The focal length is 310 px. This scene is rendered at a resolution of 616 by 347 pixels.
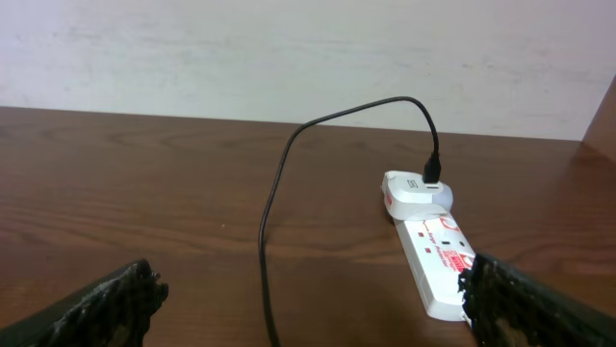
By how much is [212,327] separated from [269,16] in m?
0.473

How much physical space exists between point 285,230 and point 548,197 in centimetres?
37.4

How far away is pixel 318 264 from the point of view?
315mm

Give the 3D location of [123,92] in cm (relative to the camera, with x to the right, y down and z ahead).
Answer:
(-34.5, -15.2, 58.9)

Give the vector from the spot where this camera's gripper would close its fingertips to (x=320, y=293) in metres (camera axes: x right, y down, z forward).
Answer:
(0.015, 0.076, 0.191)

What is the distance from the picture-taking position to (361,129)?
605 millimetres

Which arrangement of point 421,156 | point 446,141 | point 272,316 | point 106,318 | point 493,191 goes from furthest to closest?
point 446,141 → point 421,156 → point 493,191 → point 272,316 → point 106,318

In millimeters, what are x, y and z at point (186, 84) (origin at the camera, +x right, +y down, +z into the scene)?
(-222, -164, 583)

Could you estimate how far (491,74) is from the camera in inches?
22.53

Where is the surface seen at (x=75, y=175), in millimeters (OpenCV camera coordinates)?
(-321, 5, 432)

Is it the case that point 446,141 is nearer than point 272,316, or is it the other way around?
point 272,316

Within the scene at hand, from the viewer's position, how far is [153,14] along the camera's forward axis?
1.714ft

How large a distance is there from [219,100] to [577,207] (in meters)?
0.590

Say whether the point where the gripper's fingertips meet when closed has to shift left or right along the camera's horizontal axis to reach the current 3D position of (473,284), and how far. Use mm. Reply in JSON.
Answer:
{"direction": "right", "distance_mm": 47}

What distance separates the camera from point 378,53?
55.4 cm

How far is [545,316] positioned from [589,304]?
0.324m

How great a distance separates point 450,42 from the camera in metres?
0.544

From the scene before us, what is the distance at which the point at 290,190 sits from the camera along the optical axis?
16.65 inches

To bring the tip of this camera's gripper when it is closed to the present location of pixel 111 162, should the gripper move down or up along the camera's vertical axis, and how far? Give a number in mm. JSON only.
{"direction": "up", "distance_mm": 49}

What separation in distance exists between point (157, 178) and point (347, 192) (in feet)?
0.872

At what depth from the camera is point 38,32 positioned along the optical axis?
53.5 centimetres

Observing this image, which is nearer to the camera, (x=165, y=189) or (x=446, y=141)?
(x=165, y=189)

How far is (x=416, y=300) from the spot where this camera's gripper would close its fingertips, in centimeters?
22.8

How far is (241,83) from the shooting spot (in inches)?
22.90

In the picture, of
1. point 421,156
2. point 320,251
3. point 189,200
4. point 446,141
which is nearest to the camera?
point 320,251

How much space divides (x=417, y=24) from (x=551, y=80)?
28.3cm

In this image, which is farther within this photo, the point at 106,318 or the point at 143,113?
the point at 143,113
